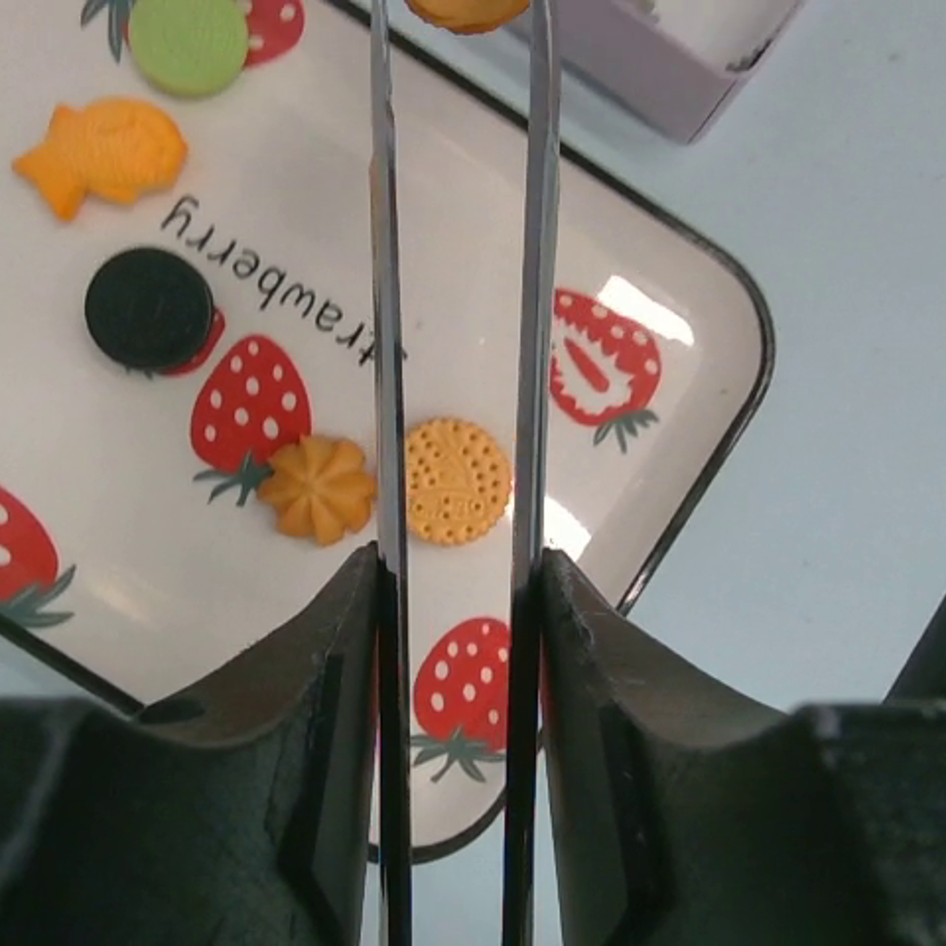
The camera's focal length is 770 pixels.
Packing a shelf left to right in the order shown in the photo, does the round orange cookie seen at (x=458, y=479) go in before or after the black cookie seen at (x=148, y=310)? After
If you stood where the camera is, facing the same way, which way, left or right, would you turn your head to look straight at the black cookie seen at (x=148, y=310)? Left
